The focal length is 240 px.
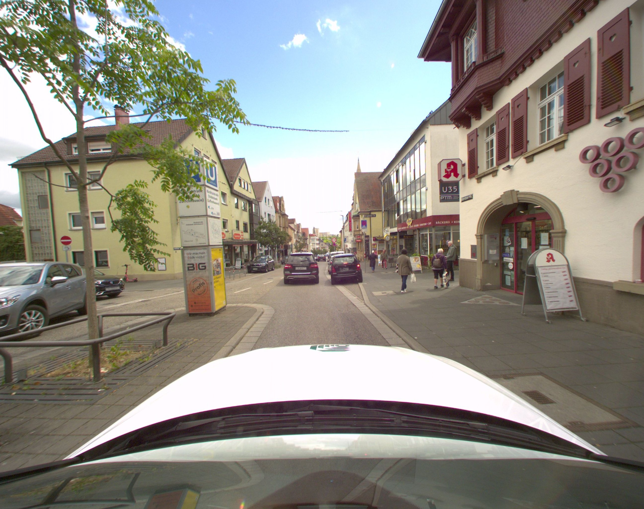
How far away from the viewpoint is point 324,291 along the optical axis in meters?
10.1

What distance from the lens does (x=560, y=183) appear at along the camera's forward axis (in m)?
5.17

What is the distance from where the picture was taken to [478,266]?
26.6ft

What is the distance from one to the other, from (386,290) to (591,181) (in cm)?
615

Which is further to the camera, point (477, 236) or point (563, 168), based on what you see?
point (477, 236)

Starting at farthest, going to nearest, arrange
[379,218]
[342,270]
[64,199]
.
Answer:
[379,218]
[64,199]
[342,270]

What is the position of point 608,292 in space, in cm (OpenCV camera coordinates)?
(502, 70, 430)

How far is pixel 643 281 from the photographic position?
3.90 m

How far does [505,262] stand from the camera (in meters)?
7.81

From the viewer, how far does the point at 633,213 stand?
392 centimetres

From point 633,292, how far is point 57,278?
11677mm

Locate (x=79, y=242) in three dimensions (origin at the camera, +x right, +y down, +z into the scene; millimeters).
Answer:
(-18263, -799, 17796)

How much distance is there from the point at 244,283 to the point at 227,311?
8.08m

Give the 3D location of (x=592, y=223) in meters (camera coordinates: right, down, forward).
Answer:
(5.04, -0.55, 4.56)

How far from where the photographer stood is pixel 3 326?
4.51 m

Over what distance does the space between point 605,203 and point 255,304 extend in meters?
8.27

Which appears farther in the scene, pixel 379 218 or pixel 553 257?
pixel 379 218

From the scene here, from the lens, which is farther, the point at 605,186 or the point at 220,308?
the point at 220,308

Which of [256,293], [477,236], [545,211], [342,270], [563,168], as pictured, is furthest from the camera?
[342,270]

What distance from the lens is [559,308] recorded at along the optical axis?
479 cm

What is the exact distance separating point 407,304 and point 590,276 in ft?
12.2

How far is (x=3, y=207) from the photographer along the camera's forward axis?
29646mm

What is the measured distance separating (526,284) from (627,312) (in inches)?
55.5
